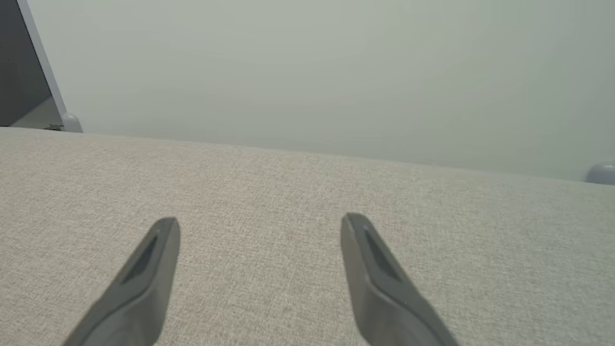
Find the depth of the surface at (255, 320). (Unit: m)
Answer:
It's 0.203m away.
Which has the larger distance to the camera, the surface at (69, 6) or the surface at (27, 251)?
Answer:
Probably the surface at (69, 6).
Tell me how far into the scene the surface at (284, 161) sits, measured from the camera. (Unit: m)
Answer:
Roughly 0.353m.
